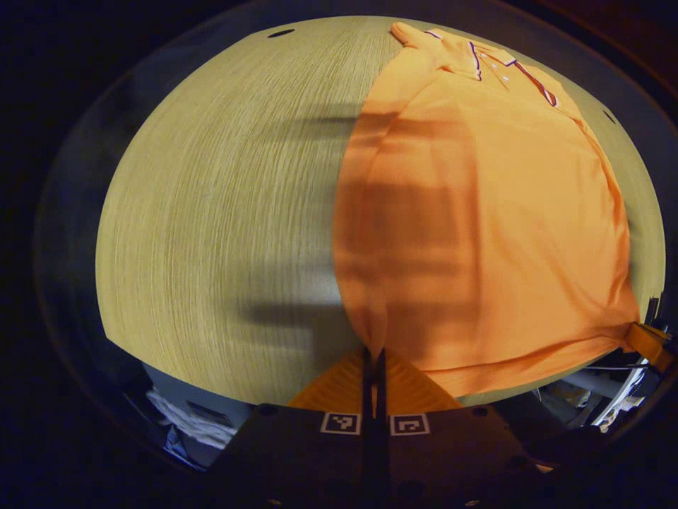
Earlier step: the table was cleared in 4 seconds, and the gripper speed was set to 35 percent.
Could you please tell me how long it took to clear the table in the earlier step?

Clearing the table took 4 seconds.

Need to know how much deeper the pale wood-grain table located at <219, 212> is than the shirt located at <487, 226>.

2.5 centimetres.

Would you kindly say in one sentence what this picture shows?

The picture shows a gripper at the edge of an orange garment laid out on a light wood-grain table.

How long would a straight line from the pale wood-grain table located at <219, 212> to the shirt located at <487, 226> be?

21.8 centimetres

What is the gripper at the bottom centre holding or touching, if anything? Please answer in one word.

Fabric

the surface at <440, 149> further than 20 centimetres from cam
True or false?

False

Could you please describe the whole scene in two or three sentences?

An orange garment with dark and white trim near its top lies spread over the right side of a pale wood-grain table. A dark gripper with two square black-and-white markers reaches in from the bottom and pinches the garment's edge, while another orange gripper tip is at the right. The left side of the table is mostly bare, and the view is rounded with dark edges.

